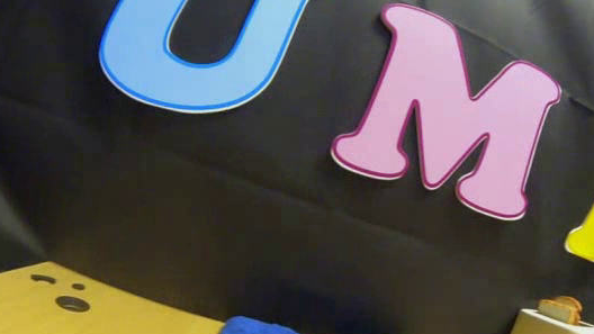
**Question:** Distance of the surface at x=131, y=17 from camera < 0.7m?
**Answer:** yes

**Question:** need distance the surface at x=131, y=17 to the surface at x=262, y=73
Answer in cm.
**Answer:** approximately 24.8cm

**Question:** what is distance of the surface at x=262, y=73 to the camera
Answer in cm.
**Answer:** approximately 51.7cm

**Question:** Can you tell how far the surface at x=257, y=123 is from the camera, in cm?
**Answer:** approximately 52.4cm

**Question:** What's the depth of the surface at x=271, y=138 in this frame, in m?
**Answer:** approximately 0.526m

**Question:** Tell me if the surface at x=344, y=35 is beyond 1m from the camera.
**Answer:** no

